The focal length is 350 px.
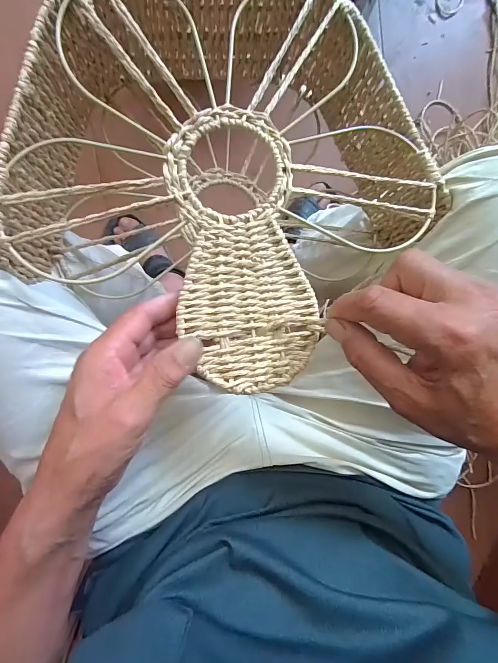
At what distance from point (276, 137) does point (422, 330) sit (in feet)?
0.66

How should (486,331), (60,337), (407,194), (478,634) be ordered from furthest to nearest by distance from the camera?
(407,194) → (60,337) → (478,634) → (486,331)

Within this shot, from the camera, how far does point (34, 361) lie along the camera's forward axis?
28.2 cm

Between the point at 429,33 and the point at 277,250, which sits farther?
the point at 429,33

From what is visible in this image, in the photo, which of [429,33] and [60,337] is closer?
[60,337]

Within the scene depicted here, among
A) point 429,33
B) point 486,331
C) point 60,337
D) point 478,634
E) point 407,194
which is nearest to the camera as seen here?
point 486,331

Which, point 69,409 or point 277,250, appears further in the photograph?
point 277,250

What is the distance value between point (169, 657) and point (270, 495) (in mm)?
127

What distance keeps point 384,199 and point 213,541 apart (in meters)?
0.36

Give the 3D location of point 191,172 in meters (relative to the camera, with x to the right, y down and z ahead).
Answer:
(-0.064, -0.176, 0.379)

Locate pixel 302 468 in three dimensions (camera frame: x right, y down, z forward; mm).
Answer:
(51, 129, 338)

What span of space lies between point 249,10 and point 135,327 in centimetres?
31.0

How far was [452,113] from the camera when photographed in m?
0.70

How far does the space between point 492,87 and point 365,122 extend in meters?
0.60

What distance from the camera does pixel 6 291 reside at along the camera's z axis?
263mm

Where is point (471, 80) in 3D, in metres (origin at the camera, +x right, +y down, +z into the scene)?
(0.458, -0.519, 0.708)

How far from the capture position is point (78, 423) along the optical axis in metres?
0.23

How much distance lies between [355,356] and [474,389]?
67 millimetres

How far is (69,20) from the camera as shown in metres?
0.27

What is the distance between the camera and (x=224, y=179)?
1.264 feet

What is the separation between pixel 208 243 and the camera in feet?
0.91

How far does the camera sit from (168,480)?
1.157ft

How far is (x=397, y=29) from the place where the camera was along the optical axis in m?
0.68
